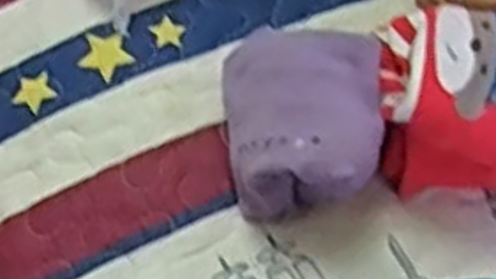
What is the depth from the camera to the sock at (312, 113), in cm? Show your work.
Edge pixels: (283, 28), (283, 219)
Physical size across the view ≈ 8.3 cm
Size in pixels = 219 - 28 = 191 px
Focal length ≈ 1050 px
Distance = focal length · physical size / size in pixels = 1050 · 8.3 / 191 = 45.6 cm
